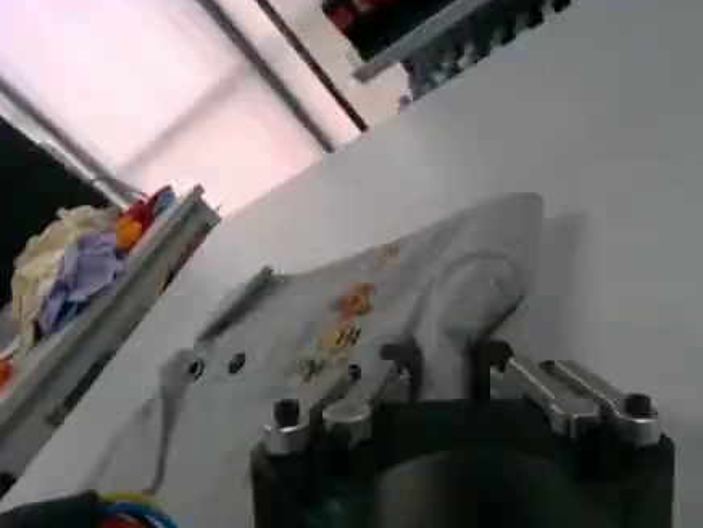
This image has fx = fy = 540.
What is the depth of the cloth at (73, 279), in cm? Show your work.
True size ≈ 21.6 cm
Endpoints: (41, 310), (116, 239)
Size in the image = √((116 − 41)² + (310 − 239)²) = 103 px
Depth = focal length × true size ÷ size in the image = 540 × 21.6 ÷ 103 = 113.2 cm
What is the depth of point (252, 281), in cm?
43.9
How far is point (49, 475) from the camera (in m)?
0.47
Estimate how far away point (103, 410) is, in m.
0.51
